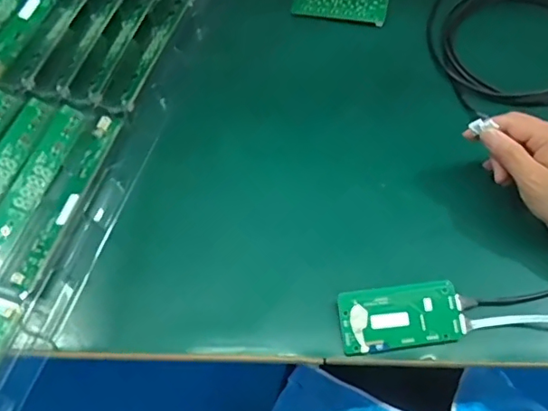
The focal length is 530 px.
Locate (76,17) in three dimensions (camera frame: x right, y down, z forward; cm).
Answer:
(-21.2, -20.4, 60.0)

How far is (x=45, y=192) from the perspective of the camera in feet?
1.66

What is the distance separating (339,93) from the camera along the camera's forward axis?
1.840 feet

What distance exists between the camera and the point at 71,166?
0.52 metres

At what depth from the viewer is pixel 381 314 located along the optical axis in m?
0.43

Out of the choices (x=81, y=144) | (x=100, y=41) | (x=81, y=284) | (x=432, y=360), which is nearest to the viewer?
(x=432, y=360)

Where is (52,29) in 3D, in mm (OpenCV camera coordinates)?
(-235, -189, 596)

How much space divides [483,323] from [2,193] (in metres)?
0.43

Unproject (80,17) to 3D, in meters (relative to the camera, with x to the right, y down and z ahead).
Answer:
(-0.207, -0.204, 0.599)

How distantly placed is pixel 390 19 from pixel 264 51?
14.5cm

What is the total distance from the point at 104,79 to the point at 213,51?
0.11m

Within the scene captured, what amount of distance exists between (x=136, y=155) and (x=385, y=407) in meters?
0.34

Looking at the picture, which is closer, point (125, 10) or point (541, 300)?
point (541, 300)

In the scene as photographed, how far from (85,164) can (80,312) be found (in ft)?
0.45

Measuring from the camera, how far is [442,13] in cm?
58.6

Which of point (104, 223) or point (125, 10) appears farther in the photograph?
point (125, 10)

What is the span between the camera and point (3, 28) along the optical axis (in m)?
0.60

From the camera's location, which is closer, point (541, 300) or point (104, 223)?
point (541, 300)

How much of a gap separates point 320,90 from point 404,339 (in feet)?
0.91

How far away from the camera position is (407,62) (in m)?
0.56

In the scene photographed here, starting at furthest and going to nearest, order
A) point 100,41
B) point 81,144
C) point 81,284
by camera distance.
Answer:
point 100,41
point 81,144
point 81,284

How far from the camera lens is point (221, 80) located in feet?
1.84

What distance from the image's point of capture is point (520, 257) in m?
0.45
